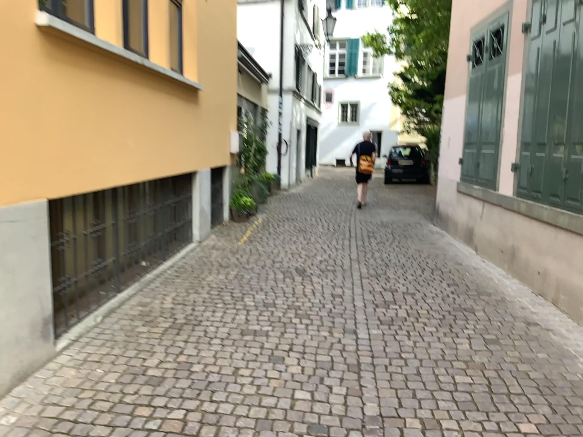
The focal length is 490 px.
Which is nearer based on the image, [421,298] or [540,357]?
[540,357]

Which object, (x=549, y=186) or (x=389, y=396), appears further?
(x=549, y=186)

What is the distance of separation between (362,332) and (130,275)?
2160 millimetres

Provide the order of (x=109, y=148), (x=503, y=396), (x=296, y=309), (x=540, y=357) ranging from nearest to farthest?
1. (x=503, y=396)
2. (x=540, y=357)
3. (x=109, y=148)
4. (x=296, y=309)

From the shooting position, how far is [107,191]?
399cm

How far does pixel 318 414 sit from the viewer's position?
2.60 m

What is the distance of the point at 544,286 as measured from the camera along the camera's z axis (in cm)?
441

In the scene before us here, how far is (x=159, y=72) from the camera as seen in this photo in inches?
189

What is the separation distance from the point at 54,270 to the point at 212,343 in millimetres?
1163

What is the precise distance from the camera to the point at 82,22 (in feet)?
11.0

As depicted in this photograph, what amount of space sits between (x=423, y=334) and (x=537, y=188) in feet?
6.67

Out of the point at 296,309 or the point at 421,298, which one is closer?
the point at 296,309

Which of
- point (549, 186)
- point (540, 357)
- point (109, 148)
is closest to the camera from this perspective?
point (540, 357)

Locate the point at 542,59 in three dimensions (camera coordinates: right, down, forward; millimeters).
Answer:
(2405, -1504, 4570)

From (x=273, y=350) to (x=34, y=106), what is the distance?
2.13 meters

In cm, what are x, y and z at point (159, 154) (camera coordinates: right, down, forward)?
(-129, -65, 490)

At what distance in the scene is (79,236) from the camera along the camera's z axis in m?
3.55

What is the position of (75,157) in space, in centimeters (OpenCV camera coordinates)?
(-142, -41, 326)

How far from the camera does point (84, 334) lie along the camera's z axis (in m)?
3.46

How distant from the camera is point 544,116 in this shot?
4.53 m

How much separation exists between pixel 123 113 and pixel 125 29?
2.42ft

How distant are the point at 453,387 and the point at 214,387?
142 centimetres

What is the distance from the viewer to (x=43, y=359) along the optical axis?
2.95 meters
